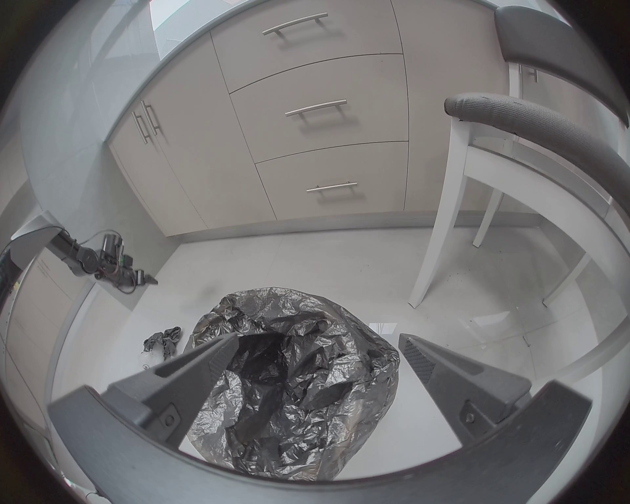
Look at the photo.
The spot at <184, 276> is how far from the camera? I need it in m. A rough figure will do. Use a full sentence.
The distance from the camera to the spot at <184, 276> is 0.70 meters.
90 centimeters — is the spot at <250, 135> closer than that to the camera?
yep
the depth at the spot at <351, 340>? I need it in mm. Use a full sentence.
The distance from the camera to the spot at <351, 340> is 161 millimeters.
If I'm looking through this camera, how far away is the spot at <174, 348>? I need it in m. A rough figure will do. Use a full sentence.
Relative to the camera, the spot at <174, 348> sits at a depth of 0.42 meters.
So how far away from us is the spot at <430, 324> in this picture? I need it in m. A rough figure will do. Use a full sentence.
From the lens, the spot at <430, 324> is about 0.35 meters away.
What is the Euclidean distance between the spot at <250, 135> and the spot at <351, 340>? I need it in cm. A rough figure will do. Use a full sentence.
The spot at <250, 135> and the spot at <351, 340> are 55 centimeters apart.
